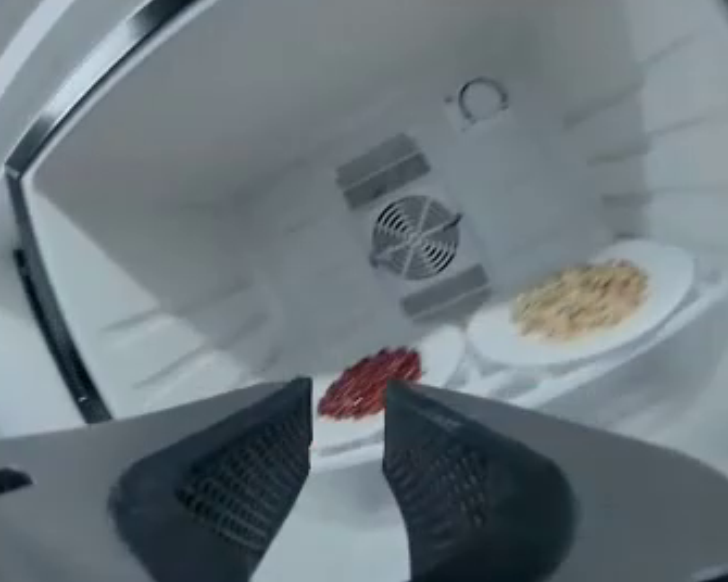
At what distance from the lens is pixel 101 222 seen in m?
0.184

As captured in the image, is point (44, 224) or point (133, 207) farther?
point (133, 207)

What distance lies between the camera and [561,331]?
0.623 ft

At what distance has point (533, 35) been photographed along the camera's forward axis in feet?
0.651

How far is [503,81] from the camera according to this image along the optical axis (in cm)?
26.0

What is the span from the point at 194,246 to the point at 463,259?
0.253 meters

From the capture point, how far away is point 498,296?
1.034ft

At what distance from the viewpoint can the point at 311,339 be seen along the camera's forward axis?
356 mm

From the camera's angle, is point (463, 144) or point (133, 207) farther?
point (463, 144)

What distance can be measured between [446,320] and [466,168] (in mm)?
151

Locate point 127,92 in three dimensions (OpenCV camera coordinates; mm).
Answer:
(-121, -96, 122)

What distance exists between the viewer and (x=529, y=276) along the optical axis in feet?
0.998

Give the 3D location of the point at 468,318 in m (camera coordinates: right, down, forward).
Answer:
(0.104, 0.029, 0.327)

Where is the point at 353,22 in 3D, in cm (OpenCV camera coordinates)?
(-0.5, -15.0, 14.6)

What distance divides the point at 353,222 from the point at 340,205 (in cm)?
2.2

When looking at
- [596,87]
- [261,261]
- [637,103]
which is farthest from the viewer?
[261,261]

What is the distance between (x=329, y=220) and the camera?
12.68 inches

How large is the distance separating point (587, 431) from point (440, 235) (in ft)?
0.826

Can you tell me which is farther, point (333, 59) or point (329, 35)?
point (333, 59)

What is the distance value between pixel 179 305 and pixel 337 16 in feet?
0.751

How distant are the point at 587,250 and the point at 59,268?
1.374 ft

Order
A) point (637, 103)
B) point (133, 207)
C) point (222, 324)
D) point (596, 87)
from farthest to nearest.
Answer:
point (222, 324)
point (133, 207)
point (596, 87)
point (637, 103)

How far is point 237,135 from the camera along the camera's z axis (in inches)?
8.52
